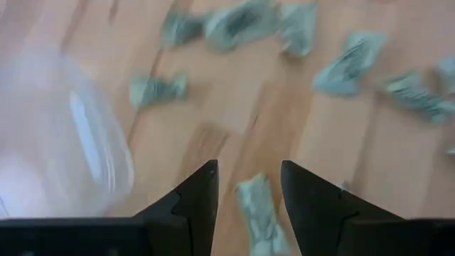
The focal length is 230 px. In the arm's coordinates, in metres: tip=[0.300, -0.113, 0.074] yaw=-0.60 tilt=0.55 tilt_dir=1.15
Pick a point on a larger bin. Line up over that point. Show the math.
Larger bin: pixel (65, 143)
Spot straight below the gripper: (253, 172)
Error right in the picture ≈ -0.179 m
Error up in the picture ≈ 0.028 m
Picture right, in the arm's axes = (cos(yaw), sin(yaw)) = (cos(-0.60), sin(-0.60)) = (0.825, -0.565)
Picture up, in the arm's axes = (-sin(yaw), cos(yaw)) = (0.565, 0.825)
Move = error right × picture right + error up × picture up = -0.179 × (0.825, -0.565) + 0.028 × (0.565, 0.825) = (-0.132, 0.124) m
Goal = tip + move = (0.300, -0.113) + (-0.132, 0.124) = (0.168, 0.011) m
Length of the move = √((-0.132)² + 0.124²) = 0.181 m
Lined up already (within 0.02 m)? 0.181 ≥ 0.02, so no
